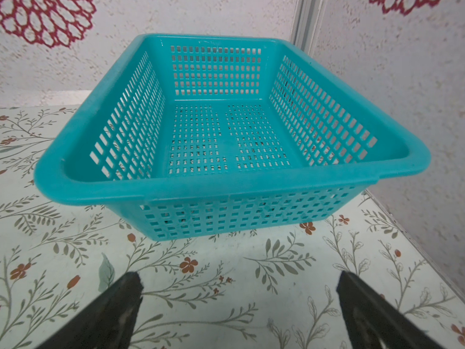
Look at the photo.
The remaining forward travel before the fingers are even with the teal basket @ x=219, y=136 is 256 millimetres.
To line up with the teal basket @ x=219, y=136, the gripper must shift left.
